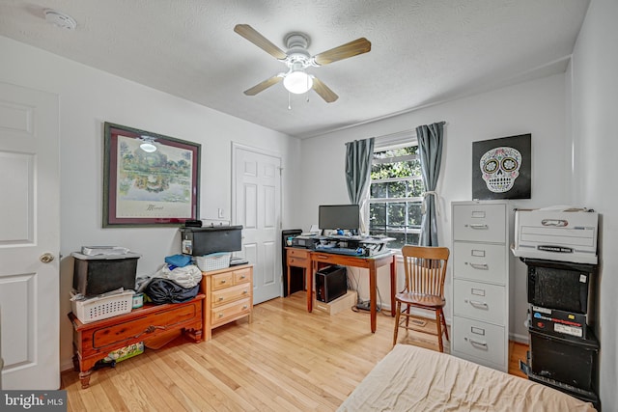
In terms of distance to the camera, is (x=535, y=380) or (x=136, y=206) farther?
(x=136, y=206)

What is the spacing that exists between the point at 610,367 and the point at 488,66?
2.25 m

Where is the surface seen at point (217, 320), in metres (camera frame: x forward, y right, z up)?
(2.78, -0.95, -1.20)

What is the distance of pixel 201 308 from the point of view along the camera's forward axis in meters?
2.69

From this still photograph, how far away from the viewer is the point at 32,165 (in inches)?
74.6

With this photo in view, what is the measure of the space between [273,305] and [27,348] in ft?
7.92

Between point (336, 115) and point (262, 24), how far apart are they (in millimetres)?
1788

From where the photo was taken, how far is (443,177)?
3.10 meters

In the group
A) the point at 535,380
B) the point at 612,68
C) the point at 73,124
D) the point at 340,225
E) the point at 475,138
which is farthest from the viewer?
the point at 340,225

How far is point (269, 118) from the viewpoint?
11.7ft

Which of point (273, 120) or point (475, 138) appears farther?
point (273, 120)

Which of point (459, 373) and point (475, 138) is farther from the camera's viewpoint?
point (475, 138)

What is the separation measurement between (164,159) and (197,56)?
3.77 feet

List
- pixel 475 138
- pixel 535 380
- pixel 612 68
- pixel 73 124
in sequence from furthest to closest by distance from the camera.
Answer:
pixel 475 138
pixel 73 124
pixel 535 380
pixel 612 68

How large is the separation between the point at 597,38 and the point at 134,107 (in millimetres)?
3535

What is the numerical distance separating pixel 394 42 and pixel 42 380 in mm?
3518

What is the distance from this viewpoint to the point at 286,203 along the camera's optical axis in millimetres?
4293

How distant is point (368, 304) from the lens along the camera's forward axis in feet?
11.8

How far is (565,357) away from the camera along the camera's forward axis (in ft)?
5.44

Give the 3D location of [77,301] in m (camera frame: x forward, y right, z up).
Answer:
(2.07, -1.80, -0.74)

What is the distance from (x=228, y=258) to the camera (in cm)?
297

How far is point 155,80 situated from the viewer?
2576 millimetres

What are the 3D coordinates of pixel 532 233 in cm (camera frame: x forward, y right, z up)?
(184, 155, -19)
